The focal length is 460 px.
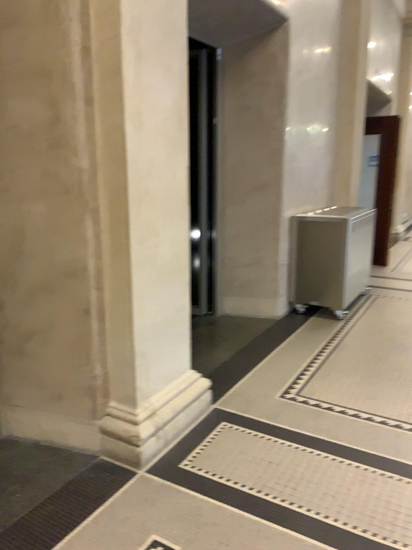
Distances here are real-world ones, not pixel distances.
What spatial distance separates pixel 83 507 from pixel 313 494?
1041 millimetres

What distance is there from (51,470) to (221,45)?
3677 mm

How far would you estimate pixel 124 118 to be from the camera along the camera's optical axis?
208 cm

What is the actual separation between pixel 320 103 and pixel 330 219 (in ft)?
4.43

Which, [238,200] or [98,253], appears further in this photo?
[238,200]

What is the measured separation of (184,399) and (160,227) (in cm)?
105

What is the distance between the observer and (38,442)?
2529mm

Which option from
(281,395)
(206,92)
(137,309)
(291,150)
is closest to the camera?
(137,309)

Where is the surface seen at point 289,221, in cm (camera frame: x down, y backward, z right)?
(-48, -459, 85)

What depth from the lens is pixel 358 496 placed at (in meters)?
2.10

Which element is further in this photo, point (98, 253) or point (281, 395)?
point (281, 395)

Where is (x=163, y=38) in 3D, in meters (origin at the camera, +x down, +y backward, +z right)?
(-1.14, -2.28, -0.21)

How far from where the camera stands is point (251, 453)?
2430mm

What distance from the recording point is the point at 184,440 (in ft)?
8.37

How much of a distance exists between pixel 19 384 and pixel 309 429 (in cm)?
164

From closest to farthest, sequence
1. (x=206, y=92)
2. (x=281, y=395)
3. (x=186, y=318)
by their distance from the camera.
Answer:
(x=186, y=318), (x=281, y=395), (x=206, y=92)

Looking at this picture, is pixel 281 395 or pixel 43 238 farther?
pixel 281 395

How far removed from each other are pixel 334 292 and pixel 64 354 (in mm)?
2948

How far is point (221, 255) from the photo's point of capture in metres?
4.60

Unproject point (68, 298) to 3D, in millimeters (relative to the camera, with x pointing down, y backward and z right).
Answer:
(148, -2289, -681)

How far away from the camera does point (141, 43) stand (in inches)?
84.5

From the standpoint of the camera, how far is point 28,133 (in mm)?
2150

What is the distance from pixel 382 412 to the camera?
282 cm
